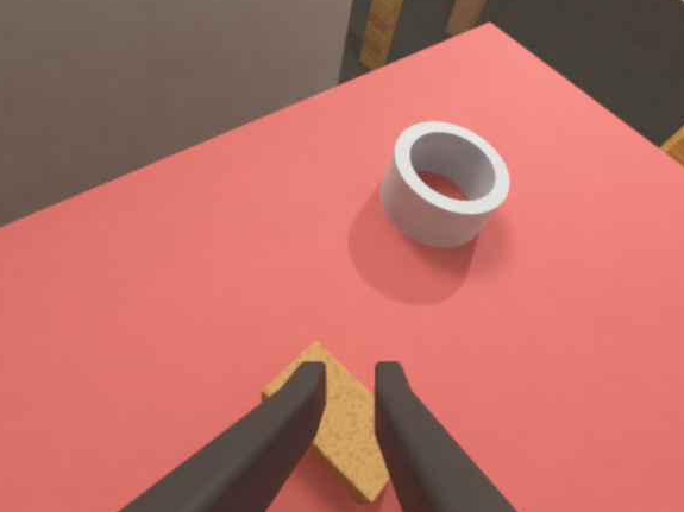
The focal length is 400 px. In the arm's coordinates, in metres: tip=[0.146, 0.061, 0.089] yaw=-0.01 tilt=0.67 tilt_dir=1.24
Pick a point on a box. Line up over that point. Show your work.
Box: pixel (343, 429)
Going straight down, the gripper lands at: (320, 426)
Error right in the image ≈ 0.013 m
Error up in the image ≈ -0.001 m
Image right, in the arm's axes = (cos(yaw), sin(yaw)) = (cos(-0.01), sin(-0.01)) = (1.000, -0.010)
Image up, in the arm's axes = (-sin(yaw), cos(yaw)) = (0.010, 1.000)
Move = error right × image right + error up × image up = 0.013 × (1.000, -0.010) + (-0.001) × (0.010, 1.000) = (0.013, -0.001) m
Goal = tip + move = (0.146, 0.061) + (0.013, -0.001) = (0.159, 0.060) m
Distance to move = √(0.013² + (-0.001)²) = 0.013 m
Lined up to begin with (within 0.02 m)? 0.013 < 0.02, so yes
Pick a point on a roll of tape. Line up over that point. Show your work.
Roll of tape: pixel (452, 163)
Going straight down, the gripper lands at: (320, 426)
Error right in the image ≈ 0.110 m
Error up in the image ≈ 0.242 m
Image right, in the arm's axes = (cos(yaw), sin(yaw)) = (cos(-0.01), sin(-0.01)) = (1.000, -0.010)
Image up, in the arm's axes = (-sin(yaw), cos(yaw)) = (0.010, 1.000)
Move = error right × image right + error up × image up = 0.110 × (1.000, -0.010) + 0.242 × (0.010, 1.000) = (0.112, 0.241) m
Goal = tip + move = (0.146, 0.061) + (0.112, 0.241) = (0.258, 0.302) m
Distance to move = √(0.112² + 0.241²) = 0.266 m
Lined up to begin with (within 0.02 m)? 0.266 ≥ 0.02, so no
